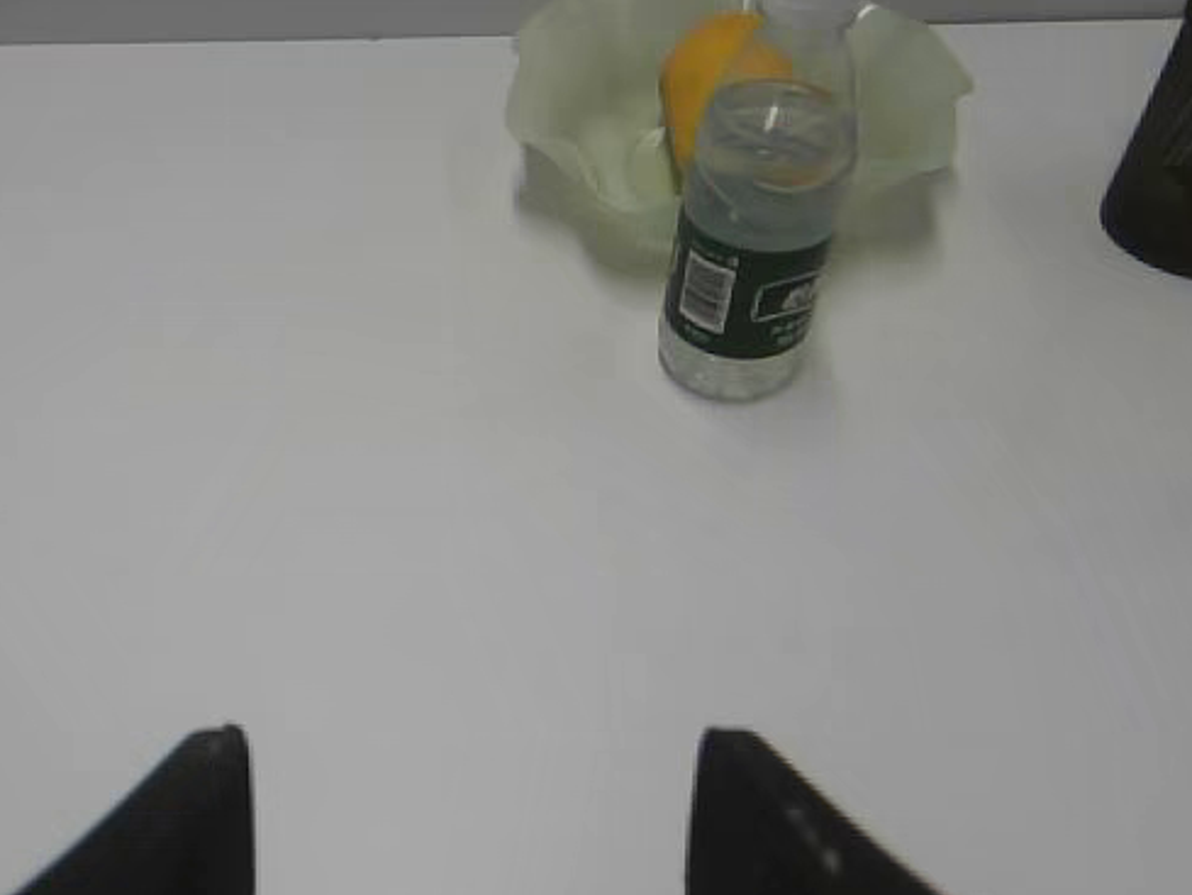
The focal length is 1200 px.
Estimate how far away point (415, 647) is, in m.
0.41
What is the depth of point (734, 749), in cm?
11.1
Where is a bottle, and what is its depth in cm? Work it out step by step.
Pixel: (769, 176)
Opposite edges: (695, 150), (845, 191)
Apparent size = sqrt((845 - 695)^2 + (191 - 150)^2) = 156 px
Actual size ≈ 5.4 cm
Depth = focal length * actual size / apparent size = 1200 * 5.4 / 156 = 41.5 cm
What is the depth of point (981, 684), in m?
0.40
